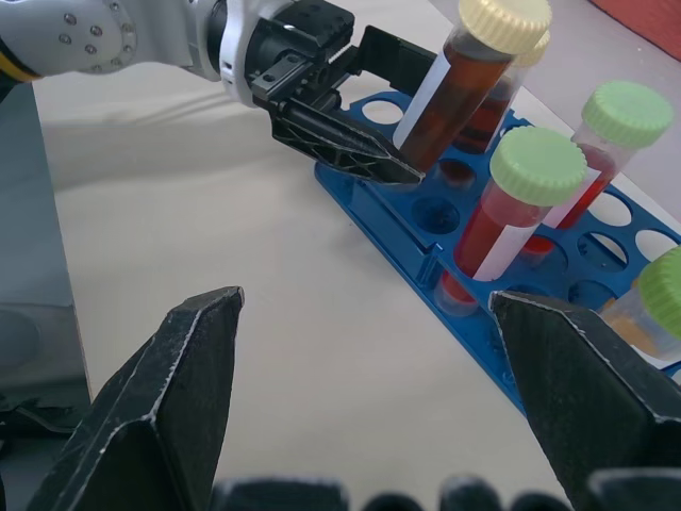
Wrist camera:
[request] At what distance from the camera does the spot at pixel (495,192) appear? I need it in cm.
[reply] 17.4
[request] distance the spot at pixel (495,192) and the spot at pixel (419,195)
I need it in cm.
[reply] 7.3
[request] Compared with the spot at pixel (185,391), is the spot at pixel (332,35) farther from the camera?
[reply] Yep
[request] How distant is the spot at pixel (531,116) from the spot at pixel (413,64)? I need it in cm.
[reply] 16.0
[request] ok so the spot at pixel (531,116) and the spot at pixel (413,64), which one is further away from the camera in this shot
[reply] spot at pixel (531,116)
